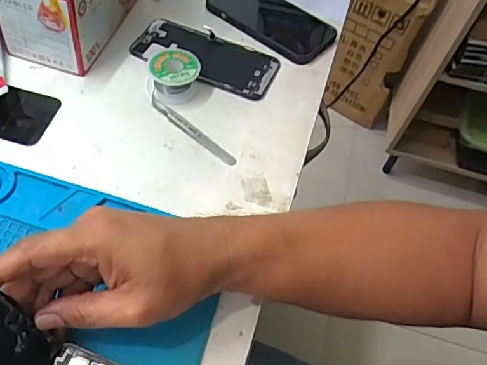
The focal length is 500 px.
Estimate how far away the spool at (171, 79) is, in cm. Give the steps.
Edge pixels: (171, 47), (171, 105)
True size parallel to the image plane ≈ 6.0 cm
Size in pixels = 105 - 47 = 58 px
Distance = focal length * true size / size in pixels = 500 * 6.0 / 58 = 51.7 cm
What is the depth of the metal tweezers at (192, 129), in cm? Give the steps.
Edge pixels: (150, 96), (233, 165)
True size parallel to the image plane ≈ 10.6 cm
Size in pixels = sqrt((233 - 150)^2 + (165 - 96)^2) = 108 px
Distance = focal length * true size / size in pixels = 500 * 10.6 / 108 = 49.1 cm
